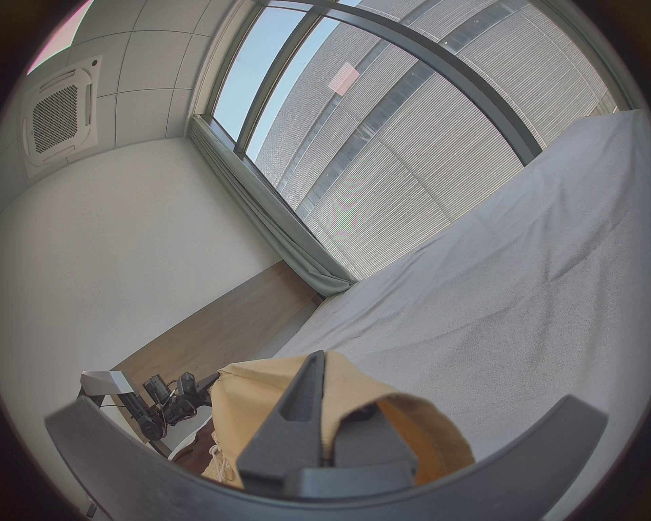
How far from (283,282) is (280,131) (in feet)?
3.834

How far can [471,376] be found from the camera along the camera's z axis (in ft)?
0.499

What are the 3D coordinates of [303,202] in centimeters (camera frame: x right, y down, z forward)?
(-15.6, -43.6, 127.9)

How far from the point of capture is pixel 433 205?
2.759 ft

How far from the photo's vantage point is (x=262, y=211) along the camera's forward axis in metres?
1.307

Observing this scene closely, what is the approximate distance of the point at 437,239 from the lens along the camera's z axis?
695mm

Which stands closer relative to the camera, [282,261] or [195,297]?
[195,297]

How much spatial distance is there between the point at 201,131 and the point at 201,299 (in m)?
1.722

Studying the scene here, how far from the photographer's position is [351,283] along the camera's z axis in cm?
122.3

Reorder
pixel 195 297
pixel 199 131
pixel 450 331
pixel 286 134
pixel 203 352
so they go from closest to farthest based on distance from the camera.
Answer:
pixel 450 331 < pixel 203 352 < pixel 195 297 < pixel 286 134 < pixel 199 131

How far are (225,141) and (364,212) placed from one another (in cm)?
158.1

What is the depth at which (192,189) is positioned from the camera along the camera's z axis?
4.217ft

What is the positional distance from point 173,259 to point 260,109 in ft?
4.516

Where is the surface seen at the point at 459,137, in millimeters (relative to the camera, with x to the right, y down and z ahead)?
(681, -619, 636)

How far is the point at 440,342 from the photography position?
0.247 m

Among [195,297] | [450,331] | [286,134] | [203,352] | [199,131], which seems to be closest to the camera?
[450,331]

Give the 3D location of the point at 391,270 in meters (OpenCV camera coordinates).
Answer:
(0.333, 0.050, 0.847)

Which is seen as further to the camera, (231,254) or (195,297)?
(231,254)

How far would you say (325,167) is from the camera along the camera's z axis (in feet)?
3.578

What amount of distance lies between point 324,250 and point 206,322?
87.2 cm

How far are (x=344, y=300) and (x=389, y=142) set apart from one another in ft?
3.017

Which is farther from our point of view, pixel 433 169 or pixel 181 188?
pixel 181 188

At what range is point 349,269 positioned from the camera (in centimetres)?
126.1
